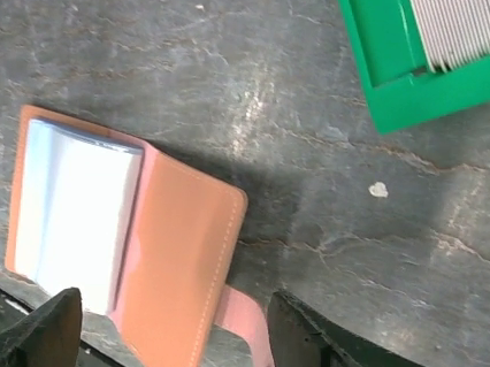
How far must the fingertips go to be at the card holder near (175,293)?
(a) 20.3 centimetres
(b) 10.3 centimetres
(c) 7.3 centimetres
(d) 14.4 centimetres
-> (c) 7.3 centimetres
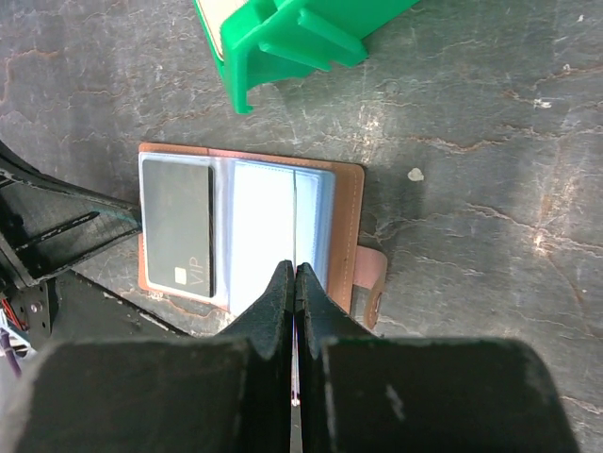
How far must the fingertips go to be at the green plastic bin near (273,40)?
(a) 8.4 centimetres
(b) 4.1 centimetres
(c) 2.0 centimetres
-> (a) 8.4 centimetres
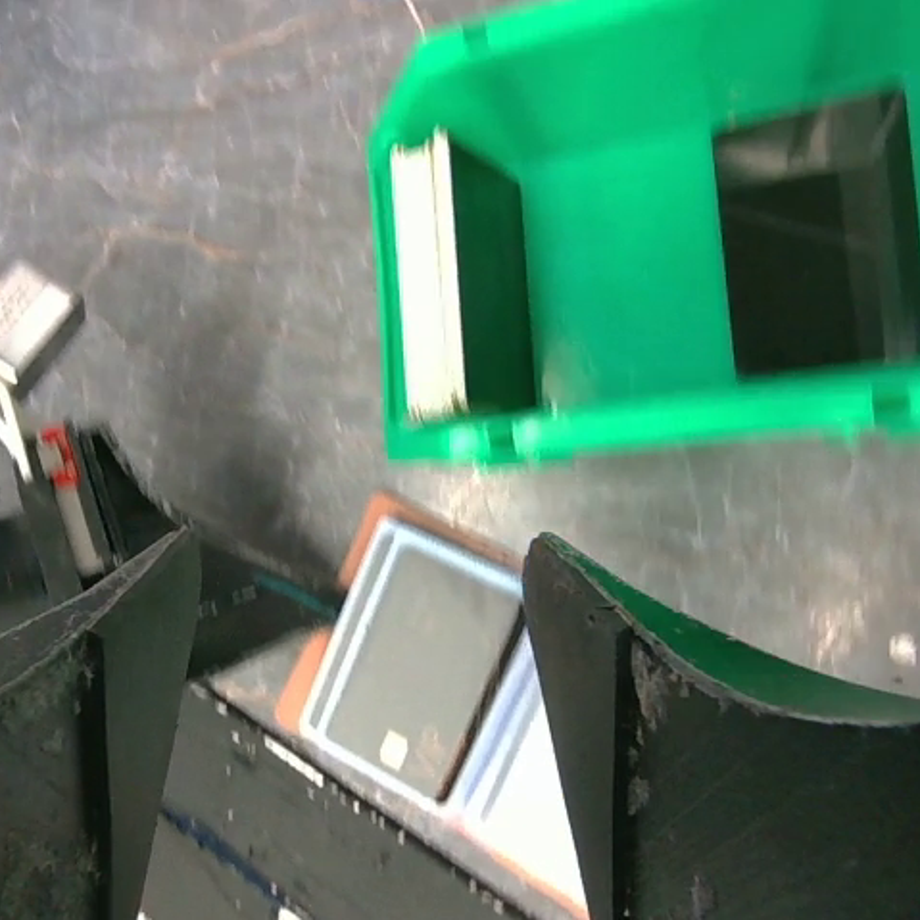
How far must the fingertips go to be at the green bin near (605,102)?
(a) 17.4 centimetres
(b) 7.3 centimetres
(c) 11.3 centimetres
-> (a) 17.4 centimetres
